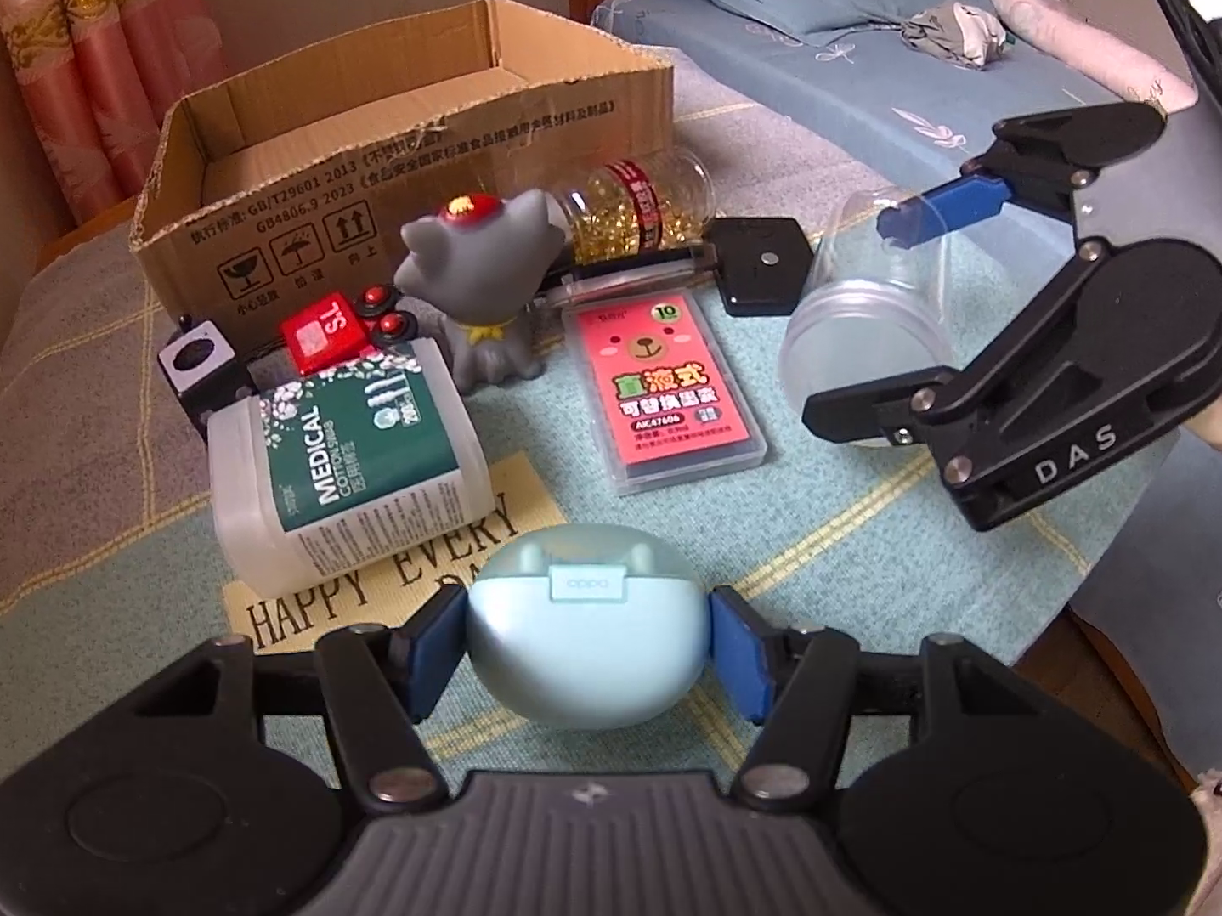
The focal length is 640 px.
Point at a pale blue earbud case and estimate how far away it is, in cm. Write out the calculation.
Pixel: (586, 625)
Edges: (467, 627), (710, 627)
Apparent size = 710 − 467 = 243 px
True size ≈ 5.5 cm
Depth = focal length × true size / apparent size = 640 × 5.5 / 243 = 14.5 cm
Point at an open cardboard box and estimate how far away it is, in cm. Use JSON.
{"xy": [393, 175], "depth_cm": 23.4}
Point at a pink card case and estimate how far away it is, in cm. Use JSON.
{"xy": [665, 387], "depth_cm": 22.8}
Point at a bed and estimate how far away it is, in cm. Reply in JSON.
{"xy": [895, 65], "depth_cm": 79.1}
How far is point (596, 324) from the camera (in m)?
0.249
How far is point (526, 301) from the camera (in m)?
0.227
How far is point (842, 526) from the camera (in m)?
0.203
